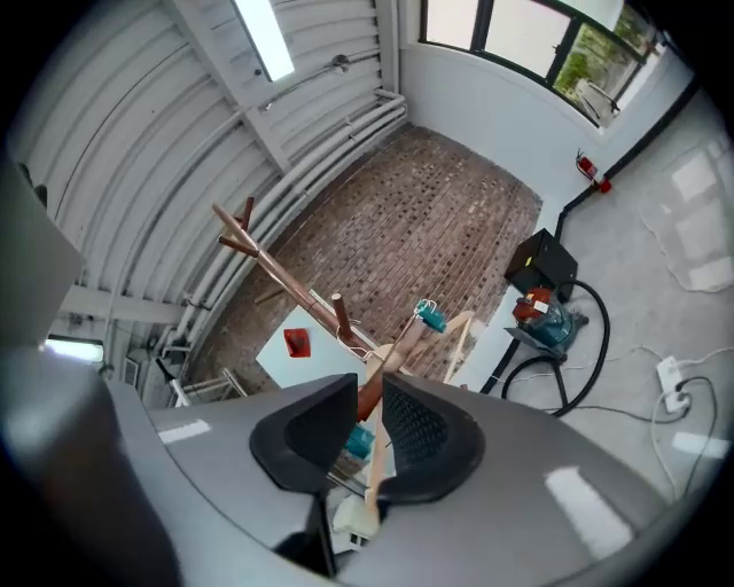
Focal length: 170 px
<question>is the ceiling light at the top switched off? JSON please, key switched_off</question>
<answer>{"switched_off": false}</answer>
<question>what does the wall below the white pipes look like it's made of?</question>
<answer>brick</answer>
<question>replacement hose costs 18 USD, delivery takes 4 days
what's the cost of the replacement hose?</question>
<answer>18 USD</answer>
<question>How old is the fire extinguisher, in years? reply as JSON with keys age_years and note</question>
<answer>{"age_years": null, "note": "can't tell the age from the photo"}</answer>
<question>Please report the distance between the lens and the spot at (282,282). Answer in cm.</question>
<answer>about 33.9 cm</answer>
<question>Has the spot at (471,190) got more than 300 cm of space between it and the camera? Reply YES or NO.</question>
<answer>NO</answer>
